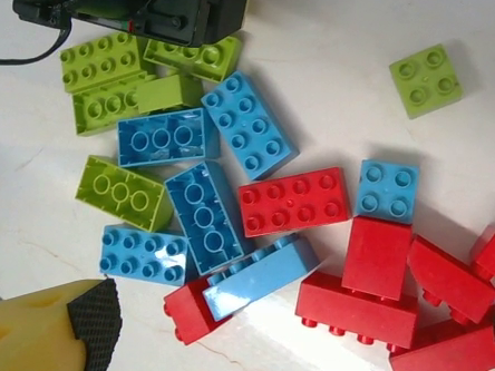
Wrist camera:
Operator: in this photo, which way does the light blue brick seen at 388,184 have to slide to end up at the green brick seen at 128,195: right or left?
[a] right [b] left
Robot: b
Operator: To avoid a collision with the bluish brick seen at 240,111, should the gripper sidestep left or right?
[a] left [b] right
Robot: b
Operator: If the bluish brick seen at 240,111 is your reference, is the light blue brick seen at 388,184 up or down in this image?
[a] down [b] up
Robot: a
Operator: Compared with the bluish brick seen at 240,111, is the green brick seen at 128,195 down or up in the picture?
[a] down [b] up
Robot: a
